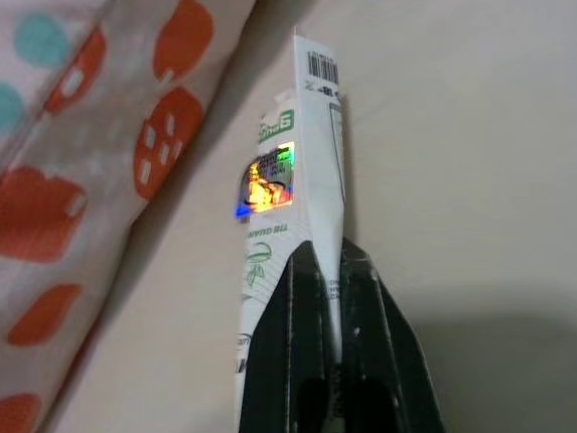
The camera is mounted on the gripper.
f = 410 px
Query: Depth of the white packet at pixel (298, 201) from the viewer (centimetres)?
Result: 11.5 cm
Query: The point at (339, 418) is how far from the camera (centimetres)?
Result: 7.4 cm
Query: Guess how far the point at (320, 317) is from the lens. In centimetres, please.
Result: 7.5 cm
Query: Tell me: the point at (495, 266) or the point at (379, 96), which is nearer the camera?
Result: the point at (495, 266)
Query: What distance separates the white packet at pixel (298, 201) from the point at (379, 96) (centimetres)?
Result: 5.9 cm
